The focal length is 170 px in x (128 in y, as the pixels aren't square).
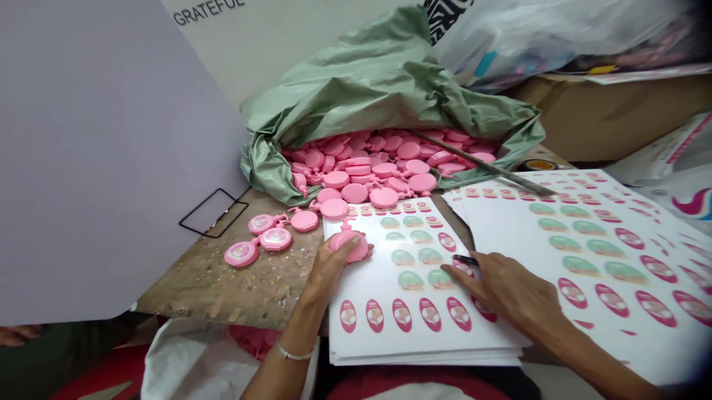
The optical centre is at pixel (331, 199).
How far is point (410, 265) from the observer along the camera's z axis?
30.8cm

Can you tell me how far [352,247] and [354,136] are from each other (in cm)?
49.5

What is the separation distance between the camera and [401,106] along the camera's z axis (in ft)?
1.360

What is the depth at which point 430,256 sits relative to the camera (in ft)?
1.030

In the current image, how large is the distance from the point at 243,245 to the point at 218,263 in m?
0.083

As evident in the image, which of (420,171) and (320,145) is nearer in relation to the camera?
(420,171)

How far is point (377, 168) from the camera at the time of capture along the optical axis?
0.480 metres

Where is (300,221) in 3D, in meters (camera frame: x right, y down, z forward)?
(-0.073, 0.071, 0.414)

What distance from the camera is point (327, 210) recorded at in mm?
396

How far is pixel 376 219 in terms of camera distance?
0.391 m

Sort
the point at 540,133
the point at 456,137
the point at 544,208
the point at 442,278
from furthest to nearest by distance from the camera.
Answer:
1. the point at 456,137
2. the point at 540,133
3. the point at 544,208
4. the point at 442,278

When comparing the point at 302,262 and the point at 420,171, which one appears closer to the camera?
the point at 302,262

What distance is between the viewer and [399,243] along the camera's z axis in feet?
1.114

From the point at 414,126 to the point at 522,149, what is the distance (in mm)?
262

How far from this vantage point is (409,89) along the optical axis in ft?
1.277

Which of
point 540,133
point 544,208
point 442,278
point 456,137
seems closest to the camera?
point 442,278

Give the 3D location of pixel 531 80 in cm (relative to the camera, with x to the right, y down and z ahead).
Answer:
(66.9, -52.5, 57.4)

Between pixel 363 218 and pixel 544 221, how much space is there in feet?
1.140

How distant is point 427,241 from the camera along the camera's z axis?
33.4 cm

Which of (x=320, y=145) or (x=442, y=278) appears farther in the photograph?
(x=320, y=145)

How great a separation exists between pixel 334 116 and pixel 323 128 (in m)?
0.042

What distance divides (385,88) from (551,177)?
1.594ft

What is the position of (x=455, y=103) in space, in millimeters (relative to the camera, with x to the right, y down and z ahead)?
(308, -315, 428)
